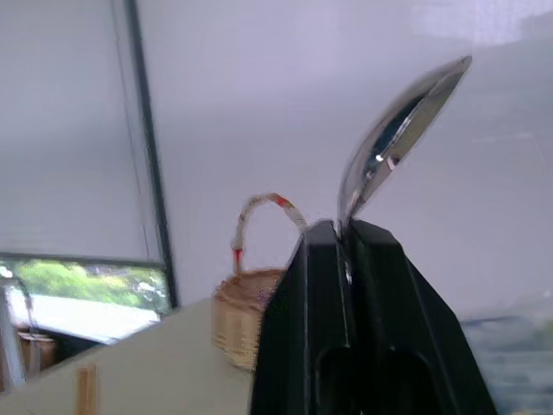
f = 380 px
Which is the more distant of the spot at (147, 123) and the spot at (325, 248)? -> the spot at (147, 123)
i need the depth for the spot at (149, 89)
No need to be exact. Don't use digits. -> one hundred three centimetres
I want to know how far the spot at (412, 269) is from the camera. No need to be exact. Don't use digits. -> seven centimetres
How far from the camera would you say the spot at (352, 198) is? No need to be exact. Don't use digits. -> nine centimetres
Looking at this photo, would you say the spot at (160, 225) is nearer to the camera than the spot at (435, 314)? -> no
